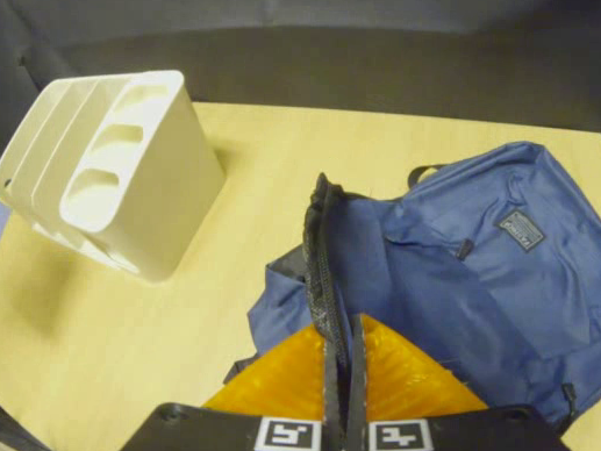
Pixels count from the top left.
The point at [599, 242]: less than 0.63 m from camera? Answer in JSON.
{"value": true}

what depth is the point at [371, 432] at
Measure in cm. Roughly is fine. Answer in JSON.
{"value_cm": 7}

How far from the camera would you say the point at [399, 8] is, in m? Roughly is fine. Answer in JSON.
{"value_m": 0.40}

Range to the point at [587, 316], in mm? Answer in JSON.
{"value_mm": 293}

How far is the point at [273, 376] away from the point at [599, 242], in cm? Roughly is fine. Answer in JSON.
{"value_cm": 39}

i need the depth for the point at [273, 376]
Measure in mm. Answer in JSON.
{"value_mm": 105}

